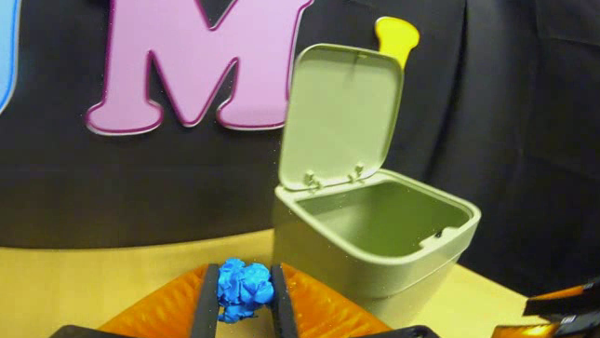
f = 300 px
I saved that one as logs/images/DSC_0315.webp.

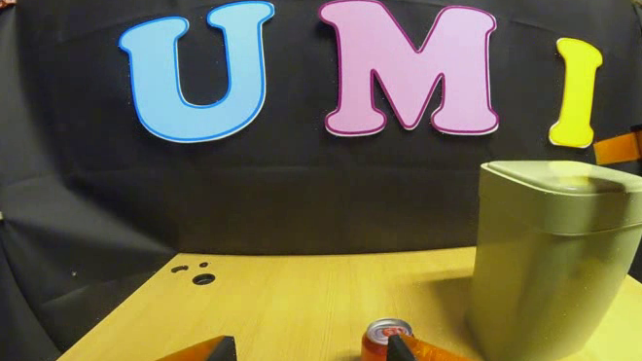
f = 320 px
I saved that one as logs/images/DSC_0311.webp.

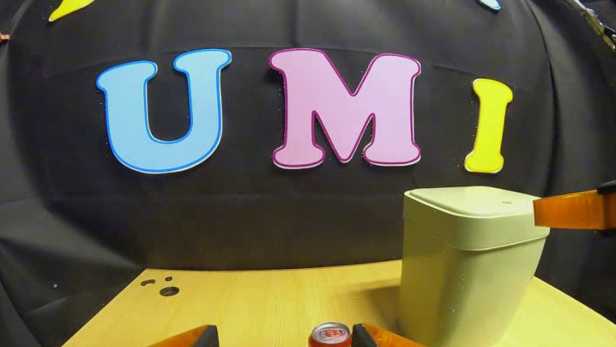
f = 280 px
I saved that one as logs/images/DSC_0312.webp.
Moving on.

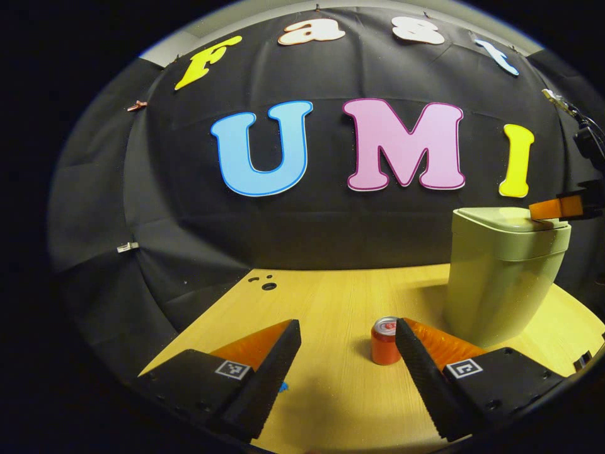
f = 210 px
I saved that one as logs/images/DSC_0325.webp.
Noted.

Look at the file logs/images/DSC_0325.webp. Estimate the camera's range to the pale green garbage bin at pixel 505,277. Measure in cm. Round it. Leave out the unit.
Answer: 16
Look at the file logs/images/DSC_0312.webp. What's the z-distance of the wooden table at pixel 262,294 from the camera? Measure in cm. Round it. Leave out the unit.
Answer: 58
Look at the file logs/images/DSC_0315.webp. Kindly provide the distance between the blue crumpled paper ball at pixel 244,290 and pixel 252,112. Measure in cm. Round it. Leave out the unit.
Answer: 40
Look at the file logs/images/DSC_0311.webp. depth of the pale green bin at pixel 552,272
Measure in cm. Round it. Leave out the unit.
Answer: 24
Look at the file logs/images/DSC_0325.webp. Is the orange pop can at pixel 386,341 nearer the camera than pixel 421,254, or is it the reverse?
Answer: orange pop can at pixel 386,341
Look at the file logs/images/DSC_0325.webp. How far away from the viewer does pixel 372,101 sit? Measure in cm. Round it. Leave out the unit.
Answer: 44
